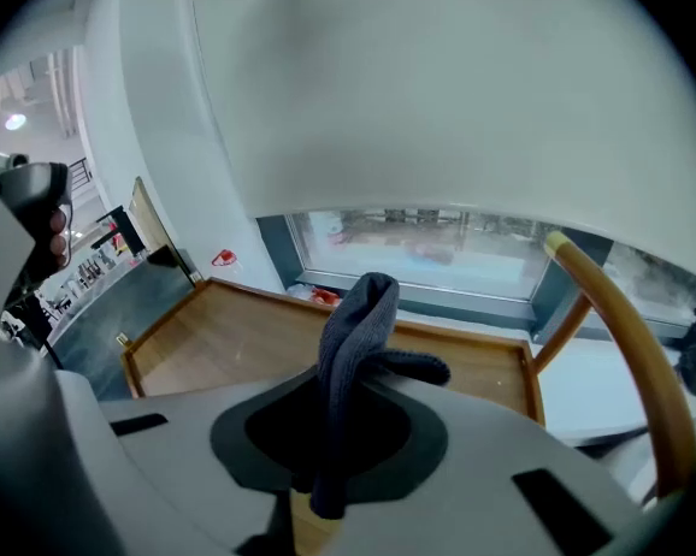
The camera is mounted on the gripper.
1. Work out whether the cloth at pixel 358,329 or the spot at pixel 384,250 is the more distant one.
The spot at pixel 384,250.
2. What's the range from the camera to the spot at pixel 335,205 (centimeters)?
Approximately 36.5 cm.
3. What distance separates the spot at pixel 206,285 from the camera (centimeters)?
Approximately 39.1 cm.
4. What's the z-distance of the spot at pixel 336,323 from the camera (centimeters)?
Approximately 10.0 cm.
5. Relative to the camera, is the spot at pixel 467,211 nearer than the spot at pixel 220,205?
Yes.
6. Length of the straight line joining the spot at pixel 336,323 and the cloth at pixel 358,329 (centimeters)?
Approximately 1.3 cm.
